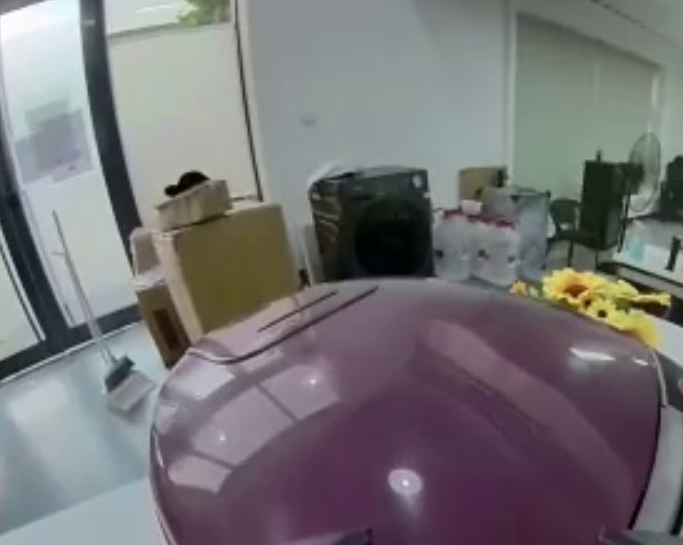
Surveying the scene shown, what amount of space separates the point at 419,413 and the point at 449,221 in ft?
9.056

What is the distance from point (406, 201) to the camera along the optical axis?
2.312 meters

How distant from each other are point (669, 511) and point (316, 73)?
10.360ft

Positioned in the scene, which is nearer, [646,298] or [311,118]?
[646,298]

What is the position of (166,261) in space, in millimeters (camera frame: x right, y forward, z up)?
(-839, 1893, 71)

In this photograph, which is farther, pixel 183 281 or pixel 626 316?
pixel 183 281

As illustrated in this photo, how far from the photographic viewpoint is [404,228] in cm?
236.9

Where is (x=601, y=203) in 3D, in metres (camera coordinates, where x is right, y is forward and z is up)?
(2.883, 3.673, 0.936)

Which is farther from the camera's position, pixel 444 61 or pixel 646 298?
pixel 444 61

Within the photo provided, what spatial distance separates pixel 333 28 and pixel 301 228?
151.0 cm

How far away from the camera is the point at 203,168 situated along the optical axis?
2962 mm

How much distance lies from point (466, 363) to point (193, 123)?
314.2 centimetres

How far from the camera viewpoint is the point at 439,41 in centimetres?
304.9

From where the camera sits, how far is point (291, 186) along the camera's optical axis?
9.890ft

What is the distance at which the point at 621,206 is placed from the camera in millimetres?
3711

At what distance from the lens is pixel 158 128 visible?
2.757 meters

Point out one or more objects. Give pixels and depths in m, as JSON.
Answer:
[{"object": "purple dome", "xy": [421, 461], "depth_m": 0.102}]

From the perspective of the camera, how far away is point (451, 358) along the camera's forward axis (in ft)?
0.423
